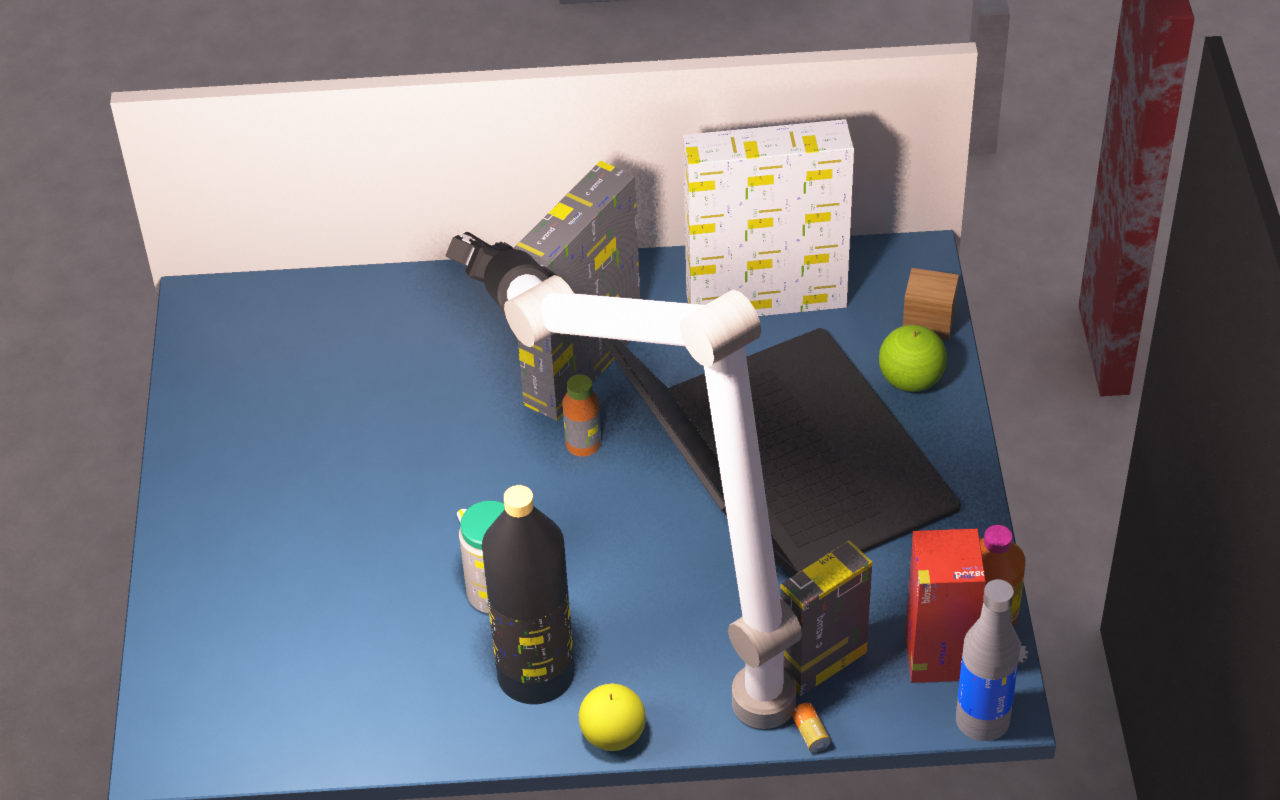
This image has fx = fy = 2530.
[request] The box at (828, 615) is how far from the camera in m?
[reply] 2.75 m.
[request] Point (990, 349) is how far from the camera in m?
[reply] 4.45 m.
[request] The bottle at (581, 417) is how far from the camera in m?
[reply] 3.02 m.
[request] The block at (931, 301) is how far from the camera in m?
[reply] 3.14 m.
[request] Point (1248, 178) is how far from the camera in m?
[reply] 2.96 m.
